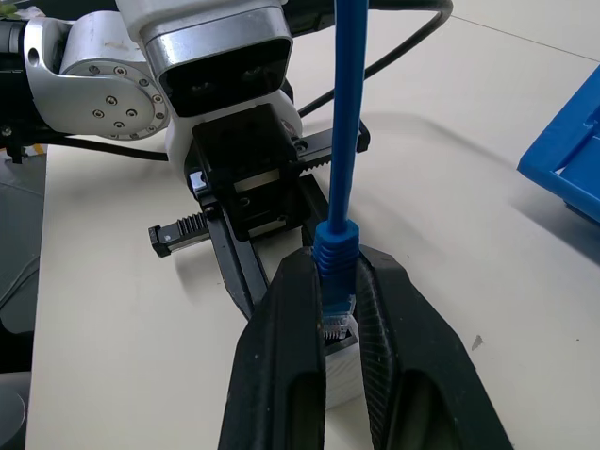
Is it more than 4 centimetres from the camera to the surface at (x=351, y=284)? yes
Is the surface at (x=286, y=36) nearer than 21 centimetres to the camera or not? yes
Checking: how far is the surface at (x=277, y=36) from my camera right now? The surface at (x=277, y=36) lies at roughly 10.6 centimetres from the camera.
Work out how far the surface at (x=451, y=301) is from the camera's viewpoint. The estimated depth of the surface at (x=451, y=301) from the camera is 16.1 centimetres.
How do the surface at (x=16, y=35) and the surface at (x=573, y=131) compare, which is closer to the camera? From the camera's viewpoint, the closer of the surface at (x=16, y=35) and the surface at (x=573, y=131) is the surface at (x=573, y=131).
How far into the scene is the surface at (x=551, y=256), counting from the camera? From where the picture was taken, the surface at (x=551, y=256) is about 16.9 centimetres away.
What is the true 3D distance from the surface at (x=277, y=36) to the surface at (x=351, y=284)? The surface at (x=277, y=36) and the surface at (x=351, y=284) sit about 7.3 centimetres from each other.
